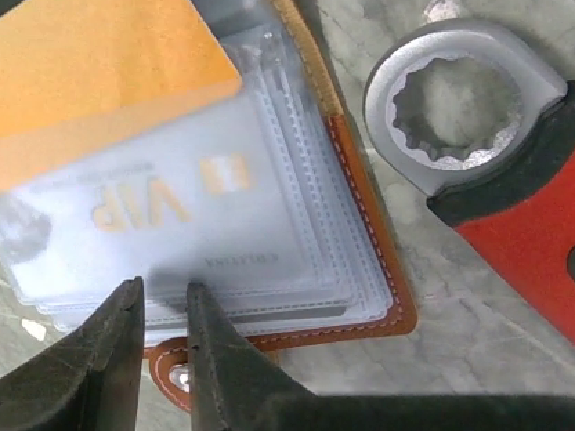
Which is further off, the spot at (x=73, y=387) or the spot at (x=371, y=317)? The spot at (x=371, y=317)
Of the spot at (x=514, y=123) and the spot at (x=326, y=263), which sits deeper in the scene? The spot at (x=326, y=263)
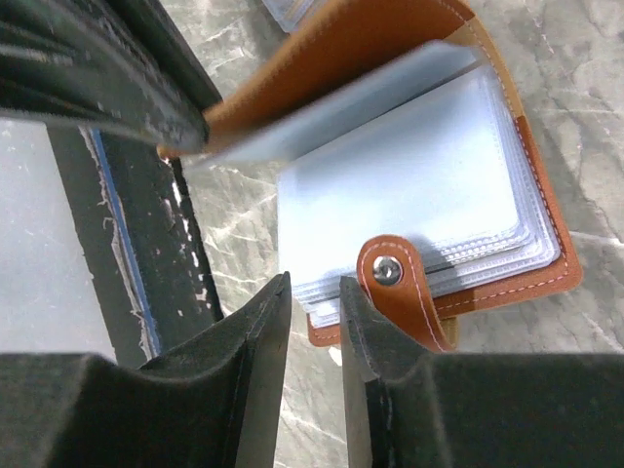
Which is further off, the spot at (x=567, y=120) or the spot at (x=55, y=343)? The spot at (x=55, y=343)
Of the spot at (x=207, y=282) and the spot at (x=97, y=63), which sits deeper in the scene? The spot at (x=207, y=282)
